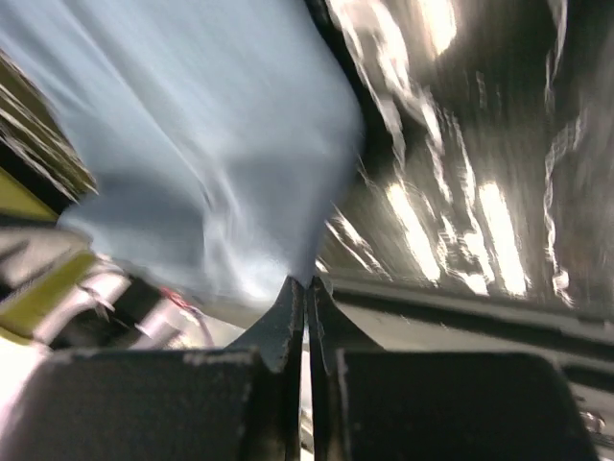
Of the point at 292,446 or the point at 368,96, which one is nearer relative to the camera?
the point at 292,446

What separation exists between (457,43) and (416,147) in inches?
1.60

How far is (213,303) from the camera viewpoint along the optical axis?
496 mm

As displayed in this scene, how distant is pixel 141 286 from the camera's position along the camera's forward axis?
21.16 inches

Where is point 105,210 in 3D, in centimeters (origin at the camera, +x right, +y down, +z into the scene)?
(-14.4, -1.7, 26.2)

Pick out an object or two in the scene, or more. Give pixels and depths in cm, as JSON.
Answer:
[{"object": "cloth", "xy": [192, 145], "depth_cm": 20.7}]

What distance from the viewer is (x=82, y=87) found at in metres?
0.225

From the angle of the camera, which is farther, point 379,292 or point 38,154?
point 38,154

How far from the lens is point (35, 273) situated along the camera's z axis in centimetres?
26.3

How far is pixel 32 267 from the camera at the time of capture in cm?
26.0

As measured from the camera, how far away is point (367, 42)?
119 millimetres

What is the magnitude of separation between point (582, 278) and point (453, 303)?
0.229 feet

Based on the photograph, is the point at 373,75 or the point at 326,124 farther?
the point at 326,124

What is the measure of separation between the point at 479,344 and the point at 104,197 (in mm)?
269

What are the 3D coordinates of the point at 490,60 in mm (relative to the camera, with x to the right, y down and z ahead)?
(51, -49, 105)

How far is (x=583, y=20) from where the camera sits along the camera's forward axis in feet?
0.289

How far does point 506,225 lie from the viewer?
14.5 cm

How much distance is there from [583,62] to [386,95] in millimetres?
56
